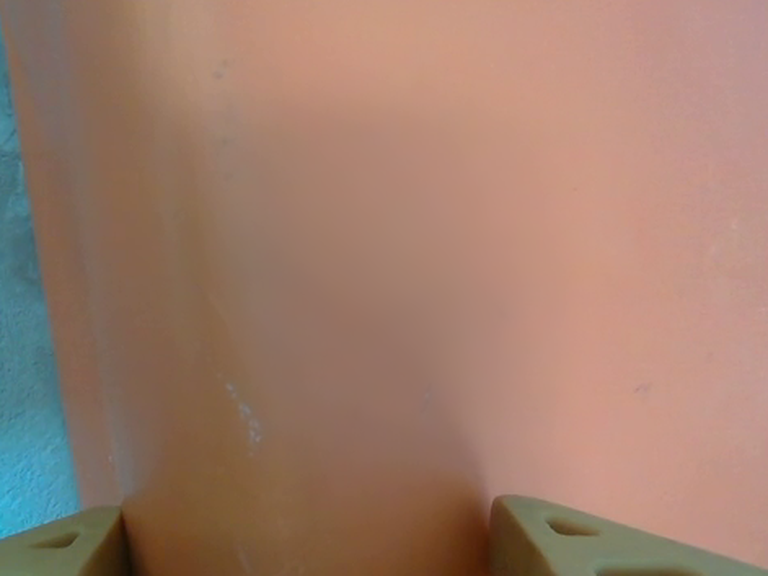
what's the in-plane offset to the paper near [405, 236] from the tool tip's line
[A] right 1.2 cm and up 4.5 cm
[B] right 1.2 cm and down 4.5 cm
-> A
